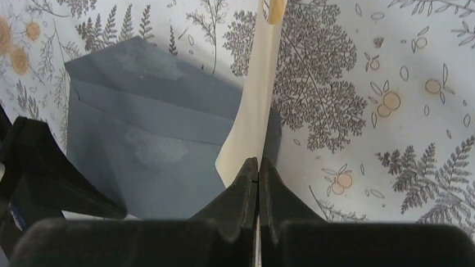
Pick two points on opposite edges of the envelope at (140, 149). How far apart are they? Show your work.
Real size ≈ 15.1 cm
Edges: (129, 212), (159, 49)
Size in the image = √((159 − 129)² + (212 − 49)²) = 166 px
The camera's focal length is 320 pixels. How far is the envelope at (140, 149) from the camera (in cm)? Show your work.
Distance from the camera = focal length × real size / size in the image = 320 × 15.1 / 166 = 29.1 cm
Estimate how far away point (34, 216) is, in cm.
36.0
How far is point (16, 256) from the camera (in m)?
0.032
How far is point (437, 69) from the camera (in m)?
0.186
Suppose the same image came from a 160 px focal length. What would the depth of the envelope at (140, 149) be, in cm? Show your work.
Distance from the camera = focal length × real size / size in the image = 160 × 15.1 / 166 = 14.6 cm
